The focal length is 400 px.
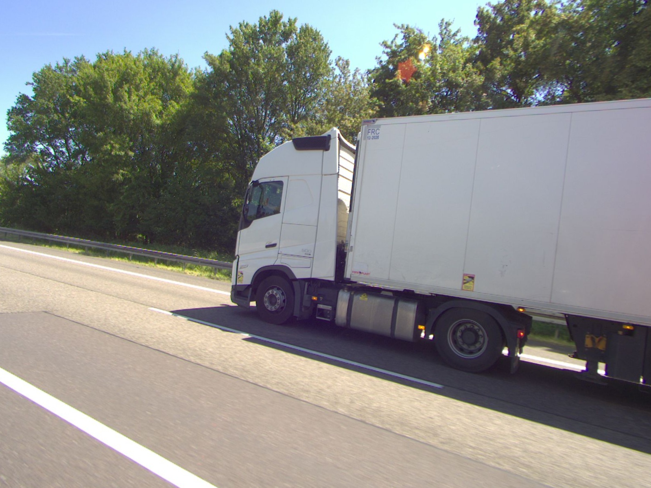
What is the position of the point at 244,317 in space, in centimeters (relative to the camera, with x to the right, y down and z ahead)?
(-181, 155, 867)

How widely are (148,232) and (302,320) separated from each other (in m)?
22.4

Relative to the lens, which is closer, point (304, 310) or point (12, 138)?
point (304, 310)

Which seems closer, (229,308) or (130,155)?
(229,308)

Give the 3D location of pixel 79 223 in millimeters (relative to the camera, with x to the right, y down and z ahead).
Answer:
(-19069, -1492, 30062)

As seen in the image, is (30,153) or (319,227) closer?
(319,227)

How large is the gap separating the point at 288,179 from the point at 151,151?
22.9 m

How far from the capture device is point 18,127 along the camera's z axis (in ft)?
104

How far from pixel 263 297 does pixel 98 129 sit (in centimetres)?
2538

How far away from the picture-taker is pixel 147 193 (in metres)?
26.3

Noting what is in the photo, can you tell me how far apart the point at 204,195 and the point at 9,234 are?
56.6 ft

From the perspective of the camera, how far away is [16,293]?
7.99 m

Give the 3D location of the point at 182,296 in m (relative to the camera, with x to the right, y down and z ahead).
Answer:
(-3.89, 1.37, 10.60)

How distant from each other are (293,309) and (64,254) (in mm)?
17330

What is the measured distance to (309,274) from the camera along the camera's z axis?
7.84m

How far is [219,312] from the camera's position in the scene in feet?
29.1

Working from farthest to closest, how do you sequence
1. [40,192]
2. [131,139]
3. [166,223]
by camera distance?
[40,192] → [131,139] → [166,223]

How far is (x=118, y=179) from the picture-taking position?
25596mm

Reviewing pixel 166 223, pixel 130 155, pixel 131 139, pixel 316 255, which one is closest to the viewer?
pixel 316 255

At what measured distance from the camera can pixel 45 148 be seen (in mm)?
33360

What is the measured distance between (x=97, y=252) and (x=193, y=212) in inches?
254

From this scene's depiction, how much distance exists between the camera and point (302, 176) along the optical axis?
8139 mm

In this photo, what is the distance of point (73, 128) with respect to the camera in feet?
95.6
